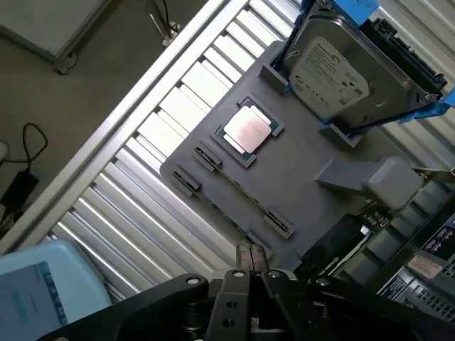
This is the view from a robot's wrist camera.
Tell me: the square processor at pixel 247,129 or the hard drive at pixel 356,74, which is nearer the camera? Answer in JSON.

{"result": "hard drive"}

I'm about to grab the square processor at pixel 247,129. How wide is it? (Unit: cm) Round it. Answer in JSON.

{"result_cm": 4}

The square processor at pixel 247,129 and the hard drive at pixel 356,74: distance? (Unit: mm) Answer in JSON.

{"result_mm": 132}

